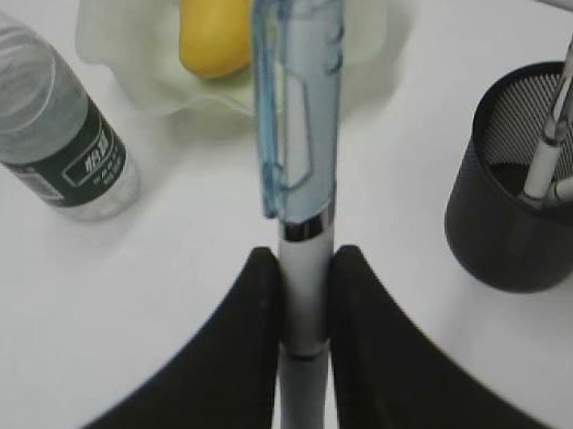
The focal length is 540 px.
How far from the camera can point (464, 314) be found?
0.287 metres

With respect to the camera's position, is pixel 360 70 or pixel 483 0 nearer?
pixel 360 70

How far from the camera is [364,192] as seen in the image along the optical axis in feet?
1.055

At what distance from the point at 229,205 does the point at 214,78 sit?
107mm

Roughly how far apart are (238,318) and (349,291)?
0.068ft

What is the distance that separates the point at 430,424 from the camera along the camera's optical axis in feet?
0.203

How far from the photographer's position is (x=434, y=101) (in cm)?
34.1

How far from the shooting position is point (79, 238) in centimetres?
34.0

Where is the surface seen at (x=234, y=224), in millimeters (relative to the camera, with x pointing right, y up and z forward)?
(-31, -6, 326)

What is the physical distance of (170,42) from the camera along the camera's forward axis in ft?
1.304

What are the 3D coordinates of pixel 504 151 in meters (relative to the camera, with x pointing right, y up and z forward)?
(0.122, 0.035, 0.295)

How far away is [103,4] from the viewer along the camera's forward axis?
378mm

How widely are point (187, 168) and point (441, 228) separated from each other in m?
0.162

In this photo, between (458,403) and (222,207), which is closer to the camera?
(458,403)

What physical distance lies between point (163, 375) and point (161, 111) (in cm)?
27.9

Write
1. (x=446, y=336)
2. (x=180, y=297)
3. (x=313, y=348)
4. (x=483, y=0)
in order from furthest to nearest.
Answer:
(x=483, y=0) > (x=180, y=297) > (x=446, y=336) > (x=313, y=348)

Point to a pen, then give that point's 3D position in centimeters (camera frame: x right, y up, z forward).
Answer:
(303, 143), at (0.3, 1.1, 8.4)

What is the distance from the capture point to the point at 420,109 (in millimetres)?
339
